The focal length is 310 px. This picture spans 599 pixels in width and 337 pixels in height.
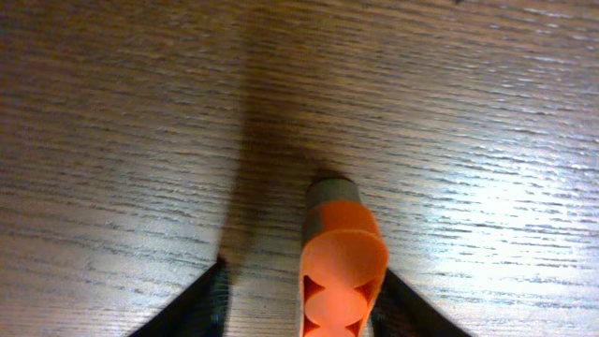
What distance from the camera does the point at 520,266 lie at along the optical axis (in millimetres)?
97

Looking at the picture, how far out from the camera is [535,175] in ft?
0.265

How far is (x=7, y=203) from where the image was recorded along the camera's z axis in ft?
0.271

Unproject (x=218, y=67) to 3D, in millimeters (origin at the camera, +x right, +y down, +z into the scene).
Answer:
(-18, -22, 67)

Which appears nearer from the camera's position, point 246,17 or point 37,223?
point 246,17

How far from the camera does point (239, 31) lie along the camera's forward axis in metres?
0.063

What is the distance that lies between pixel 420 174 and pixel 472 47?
0.105 ft

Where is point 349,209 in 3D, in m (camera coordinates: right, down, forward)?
(0.011, 0.009, 0.067)

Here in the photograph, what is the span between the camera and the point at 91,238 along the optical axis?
0.293 ft

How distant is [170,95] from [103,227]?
4.7 cm

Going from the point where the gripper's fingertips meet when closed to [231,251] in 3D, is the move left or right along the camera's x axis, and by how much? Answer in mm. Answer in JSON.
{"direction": "left", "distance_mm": 20}

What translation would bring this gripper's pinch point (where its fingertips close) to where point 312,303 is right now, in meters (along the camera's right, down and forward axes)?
(0.004, -0.002, -0.024)

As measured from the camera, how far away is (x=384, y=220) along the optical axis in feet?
0.287

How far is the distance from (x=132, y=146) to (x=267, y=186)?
0.115 ft

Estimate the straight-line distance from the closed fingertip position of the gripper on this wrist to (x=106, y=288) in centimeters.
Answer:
6.4

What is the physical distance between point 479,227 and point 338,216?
5.2cm

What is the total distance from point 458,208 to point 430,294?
3.6 cm

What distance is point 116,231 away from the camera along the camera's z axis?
8.8cm

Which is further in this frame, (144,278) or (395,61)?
(144,278)

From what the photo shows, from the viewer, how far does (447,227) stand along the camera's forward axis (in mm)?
89

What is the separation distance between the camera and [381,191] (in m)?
0.083

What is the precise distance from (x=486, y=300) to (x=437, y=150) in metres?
0.065

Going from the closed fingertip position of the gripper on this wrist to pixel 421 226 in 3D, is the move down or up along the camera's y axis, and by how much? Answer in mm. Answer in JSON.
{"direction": "up", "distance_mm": 17}

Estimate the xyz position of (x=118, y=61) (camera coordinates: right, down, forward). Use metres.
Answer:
(-0.040, -0.024, 0.066)
